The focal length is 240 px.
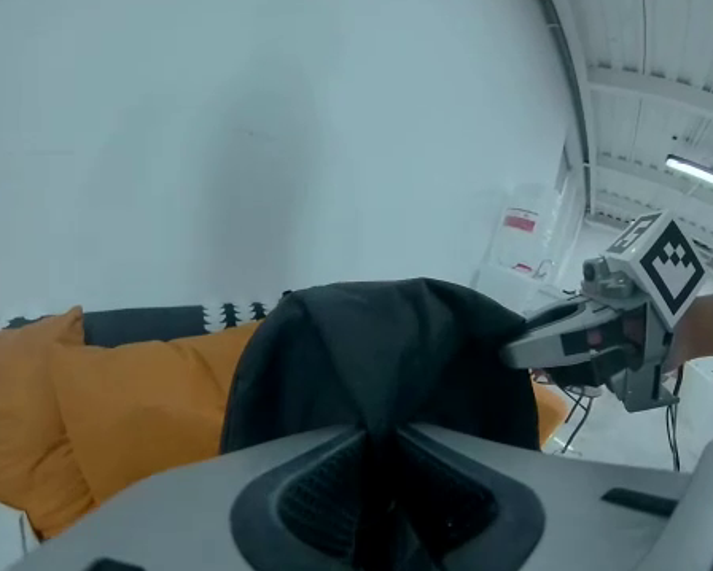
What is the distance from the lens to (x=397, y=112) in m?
0.699

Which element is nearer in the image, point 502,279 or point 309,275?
point 309,275

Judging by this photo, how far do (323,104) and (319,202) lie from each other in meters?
0.267

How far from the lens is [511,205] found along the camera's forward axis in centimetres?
120.7

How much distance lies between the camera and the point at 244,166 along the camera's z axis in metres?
0.516

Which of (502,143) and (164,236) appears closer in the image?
(164,236)

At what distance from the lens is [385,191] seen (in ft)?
2.588

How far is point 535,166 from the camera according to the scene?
4.899 ft

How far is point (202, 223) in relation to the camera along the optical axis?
50.0 centimetres

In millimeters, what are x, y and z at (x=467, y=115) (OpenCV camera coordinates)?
(464, -765, 887)

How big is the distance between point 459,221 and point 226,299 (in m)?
1.027

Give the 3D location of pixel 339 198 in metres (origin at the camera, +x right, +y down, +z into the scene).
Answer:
(-0.051, -0.259, 0.699)

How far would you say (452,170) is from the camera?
0.953 m

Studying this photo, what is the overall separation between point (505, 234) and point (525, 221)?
0.472ft

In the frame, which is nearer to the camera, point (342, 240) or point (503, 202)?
point (342, 240)

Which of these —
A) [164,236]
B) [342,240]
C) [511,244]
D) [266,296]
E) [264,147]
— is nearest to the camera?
[164,236]

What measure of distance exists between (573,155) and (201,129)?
4195 millimetres

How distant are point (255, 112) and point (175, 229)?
1.032ft

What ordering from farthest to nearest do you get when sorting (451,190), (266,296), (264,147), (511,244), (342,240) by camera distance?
(511,244), (451,190), (342,240), (266,296), (264,147)

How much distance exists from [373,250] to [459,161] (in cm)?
59.3

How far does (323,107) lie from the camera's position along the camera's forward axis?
0.570 m

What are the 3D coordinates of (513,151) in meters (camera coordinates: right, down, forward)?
(0.935, -0.851, 1.214)

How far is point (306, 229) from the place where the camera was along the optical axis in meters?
0.670
